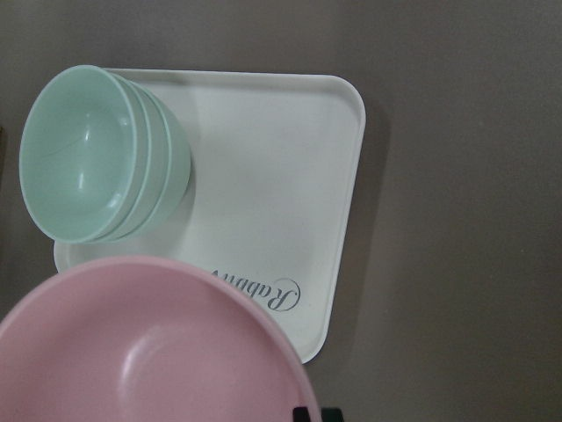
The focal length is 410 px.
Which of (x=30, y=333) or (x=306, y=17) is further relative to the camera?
(x=306, y=17)

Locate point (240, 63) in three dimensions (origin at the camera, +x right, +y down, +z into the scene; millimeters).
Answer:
(-36, -127, 353)

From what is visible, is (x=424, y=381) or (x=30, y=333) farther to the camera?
(x=424, y=381)

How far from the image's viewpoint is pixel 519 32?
0.261 metres

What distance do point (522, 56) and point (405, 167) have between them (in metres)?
0.100

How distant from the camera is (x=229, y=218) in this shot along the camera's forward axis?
349 mm

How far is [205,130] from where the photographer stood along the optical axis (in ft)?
1.193

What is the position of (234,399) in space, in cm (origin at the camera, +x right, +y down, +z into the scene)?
(-2.2, 8.7, 18.7)

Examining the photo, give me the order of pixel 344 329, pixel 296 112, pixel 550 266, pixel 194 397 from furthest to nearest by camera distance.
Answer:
pixel 296 112
pixel 344 329
pixel 550 266
pixel 194 397

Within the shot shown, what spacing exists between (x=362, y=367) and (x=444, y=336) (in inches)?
2.49

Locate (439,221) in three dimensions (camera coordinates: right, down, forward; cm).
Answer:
(10.8, 0.8, 27.7)

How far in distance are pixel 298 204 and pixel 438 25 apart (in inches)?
6.37

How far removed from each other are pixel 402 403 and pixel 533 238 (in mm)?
140

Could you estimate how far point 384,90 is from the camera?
298 mm

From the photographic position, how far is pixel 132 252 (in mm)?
394

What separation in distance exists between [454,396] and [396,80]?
8.70 inches

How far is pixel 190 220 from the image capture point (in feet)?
1.201

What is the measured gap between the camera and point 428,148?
0.283 metres

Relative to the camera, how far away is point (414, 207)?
285 millimetres

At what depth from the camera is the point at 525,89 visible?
259 mm

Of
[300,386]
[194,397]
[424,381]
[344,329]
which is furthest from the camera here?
[344,329]

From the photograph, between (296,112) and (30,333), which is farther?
(296,112)

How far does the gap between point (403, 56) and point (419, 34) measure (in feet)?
0.058
